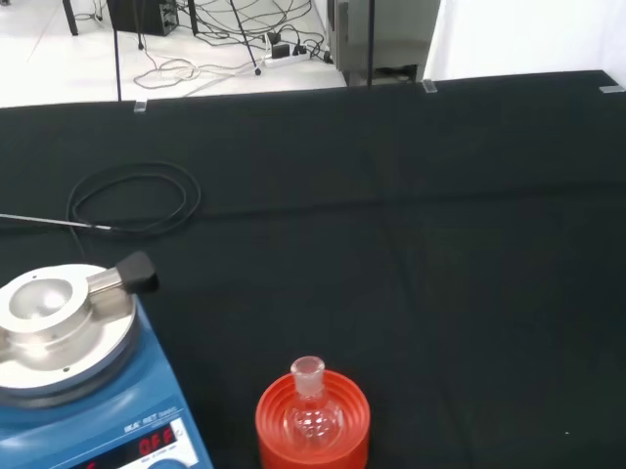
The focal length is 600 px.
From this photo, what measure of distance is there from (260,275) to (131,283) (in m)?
0.194

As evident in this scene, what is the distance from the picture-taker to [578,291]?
2.218 ft

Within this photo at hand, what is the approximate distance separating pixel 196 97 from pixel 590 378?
0.742 meters

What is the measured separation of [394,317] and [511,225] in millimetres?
227

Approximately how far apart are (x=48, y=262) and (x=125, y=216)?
111mm

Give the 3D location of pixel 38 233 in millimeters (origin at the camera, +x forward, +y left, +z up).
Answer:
(750, 345, 3)

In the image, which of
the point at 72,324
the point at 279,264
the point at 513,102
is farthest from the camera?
the point at 513,102

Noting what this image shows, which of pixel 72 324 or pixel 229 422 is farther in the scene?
pixel 229 422

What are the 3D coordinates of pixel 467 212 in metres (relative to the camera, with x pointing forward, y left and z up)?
(0.785, -0.198, 0.030)

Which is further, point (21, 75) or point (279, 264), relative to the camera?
point (21, 75)

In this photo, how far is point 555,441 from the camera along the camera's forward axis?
536 mm

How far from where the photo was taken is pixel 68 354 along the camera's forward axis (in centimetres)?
48.1

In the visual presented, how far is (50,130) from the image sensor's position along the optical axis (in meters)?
0.935

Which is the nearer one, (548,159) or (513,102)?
(548,159)

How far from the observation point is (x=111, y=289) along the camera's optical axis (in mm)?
527

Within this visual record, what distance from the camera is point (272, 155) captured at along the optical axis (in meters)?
0.885

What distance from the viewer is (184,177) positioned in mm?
843

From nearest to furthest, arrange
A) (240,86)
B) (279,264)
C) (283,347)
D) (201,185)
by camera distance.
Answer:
1. (283,347)
2. (279,264)
3. (201,185)
4. (240,86)

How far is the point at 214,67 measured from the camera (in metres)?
2.794

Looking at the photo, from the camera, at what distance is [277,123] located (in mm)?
957

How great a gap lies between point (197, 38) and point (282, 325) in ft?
8.875

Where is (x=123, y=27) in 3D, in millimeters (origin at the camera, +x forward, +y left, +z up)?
(3018, 961, 1043)

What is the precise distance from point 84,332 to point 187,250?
24.0 cm
